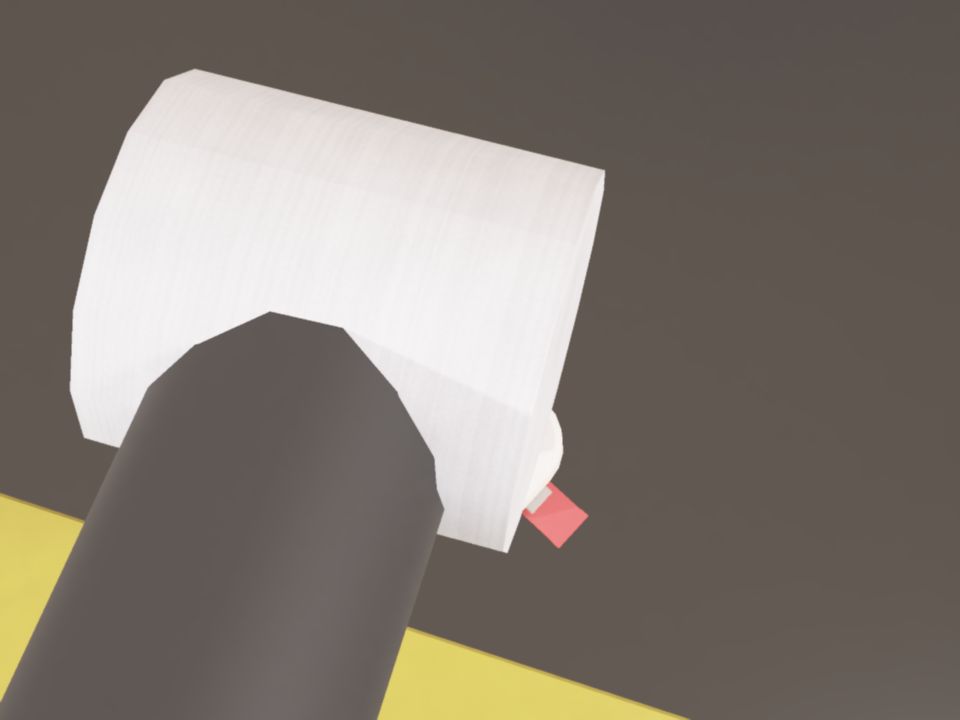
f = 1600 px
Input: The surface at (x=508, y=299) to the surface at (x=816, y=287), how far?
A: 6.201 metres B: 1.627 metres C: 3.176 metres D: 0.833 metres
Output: B: 1.627 metres
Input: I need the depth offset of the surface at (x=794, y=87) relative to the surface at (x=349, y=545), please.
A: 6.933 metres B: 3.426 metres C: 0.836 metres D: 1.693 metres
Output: D: 1.693 metres
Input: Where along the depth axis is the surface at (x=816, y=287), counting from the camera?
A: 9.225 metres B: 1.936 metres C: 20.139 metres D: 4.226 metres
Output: B: 1.936 metres
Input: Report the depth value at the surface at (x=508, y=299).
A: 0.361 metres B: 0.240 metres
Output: A: 0.361 metres
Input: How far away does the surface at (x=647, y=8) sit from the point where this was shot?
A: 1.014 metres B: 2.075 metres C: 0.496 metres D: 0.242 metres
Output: B: 2.075 metres
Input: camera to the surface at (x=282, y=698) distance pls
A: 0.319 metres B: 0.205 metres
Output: A: 0.319 metres
